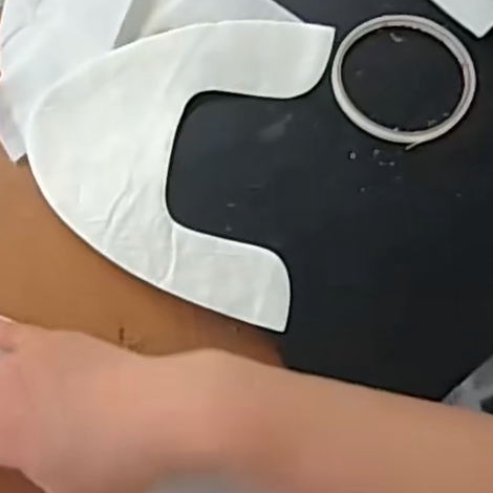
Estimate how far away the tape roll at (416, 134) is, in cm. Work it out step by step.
Endpoints: (330, 81), (477, 81)
Actual size ≈ 9.1 cm
Size in pixels = 477 − 330 = 147 px
Focal length ≈ 730 px
Distance from the camera = focal length × actual size ÷ size in pixels = 730 × 9.1 ÷ 147 = 45.2 cm
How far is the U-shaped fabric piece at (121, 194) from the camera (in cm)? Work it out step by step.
Endpoints: (260, 19), (262, 328)
Actual size ≈ 18.6 cm
Size in pixels = √((262 − 260)² + (328 − 19)²) = 309 px
Distance from the camera = focal length × actual size ÷ size in pixels = 730 × 18.6 ÷ 309 = 43.9 cm
